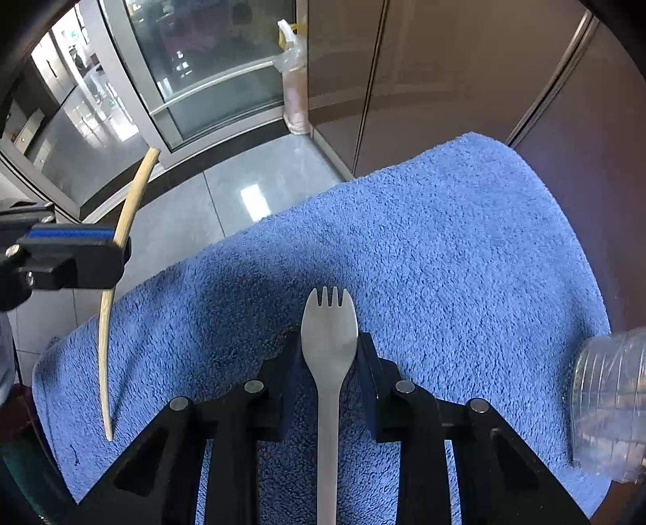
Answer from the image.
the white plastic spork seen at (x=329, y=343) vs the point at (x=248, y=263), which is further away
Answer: point at (x=248, y=263)
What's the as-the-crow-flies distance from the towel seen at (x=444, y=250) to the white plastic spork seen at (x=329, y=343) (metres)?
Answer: 0.092
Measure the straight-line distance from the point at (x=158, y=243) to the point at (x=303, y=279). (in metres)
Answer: 0.723
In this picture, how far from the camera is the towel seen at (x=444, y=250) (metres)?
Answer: 0.145
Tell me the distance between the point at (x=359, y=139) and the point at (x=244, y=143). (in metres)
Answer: 0.477
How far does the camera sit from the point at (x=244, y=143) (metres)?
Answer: 0.745
